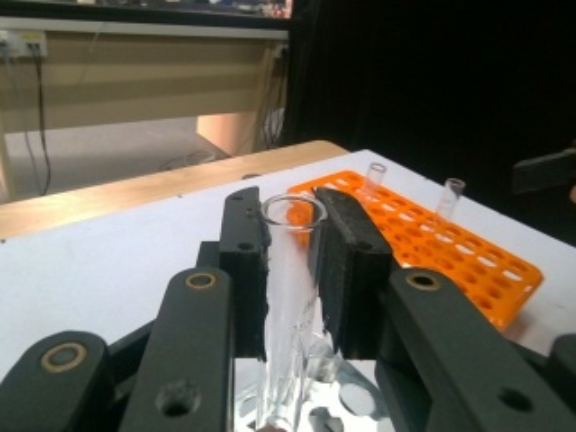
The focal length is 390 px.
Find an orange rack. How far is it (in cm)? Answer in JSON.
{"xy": [499, 279], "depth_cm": 35.5}
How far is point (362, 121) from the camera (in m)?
1.45
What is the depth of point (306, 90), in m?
1.53
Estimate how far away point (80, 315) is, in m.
0.32
